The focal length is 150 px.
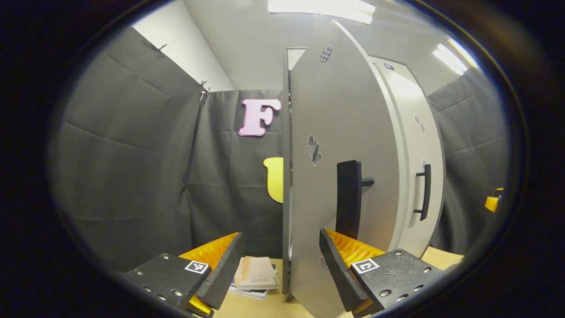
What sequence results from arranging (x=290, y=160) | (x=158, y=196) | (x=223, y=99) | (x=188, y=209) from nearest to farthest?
1. (x=290, y=160)
2. (x=158, y=196)
3. (x=188, y=209)
4. (x=223, y=99)

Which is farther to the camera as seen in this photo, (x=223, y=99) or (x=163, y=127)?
(x=223, y=99)

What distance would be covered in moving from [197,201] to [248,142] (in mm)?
584

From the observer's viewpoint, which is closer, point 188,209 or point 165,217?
point 165,217

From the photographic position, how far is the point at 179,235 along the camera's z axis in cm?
68.2

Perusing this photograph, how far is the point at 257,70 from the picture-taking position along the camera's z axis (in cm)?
206.8

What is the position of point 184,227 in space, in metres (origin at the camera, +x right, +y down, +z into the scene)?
(-0.648, 0.516, 0.751)

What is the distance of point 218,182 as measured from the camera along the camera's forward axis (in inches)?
35.78

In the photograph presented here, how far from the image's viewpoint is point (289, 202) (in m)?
0.36

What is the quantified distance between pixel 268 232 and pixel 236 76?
2633 millimetres

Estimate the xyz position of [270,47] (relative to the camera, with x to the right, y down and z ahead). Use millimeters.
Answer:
(-156, -1777, 1549)

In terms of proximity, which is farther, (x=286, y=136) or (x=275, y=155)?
(x=275, y=155)

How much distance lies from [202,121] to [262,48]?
1610 millimetres

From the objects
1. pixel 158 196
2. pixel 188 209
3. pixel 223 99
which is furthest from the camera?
pixel 223 99

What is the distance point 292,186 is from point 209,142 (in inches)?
31.94

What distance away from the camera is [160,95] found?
0.61 metres

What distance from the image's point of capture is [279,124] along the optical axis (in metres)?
1.05

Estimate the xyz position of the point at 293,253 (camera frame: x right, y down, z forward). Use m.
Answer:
(0.031, 0.299, 0.341)

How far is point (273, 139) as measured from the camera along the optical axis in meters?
1.01

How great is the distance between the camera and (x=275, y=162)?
96.4cm

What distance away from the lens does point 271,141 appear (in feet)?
3.31

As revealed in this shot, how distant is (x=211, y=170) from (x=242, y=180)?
8.85 inches

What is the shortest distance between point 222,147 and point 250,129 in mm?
237
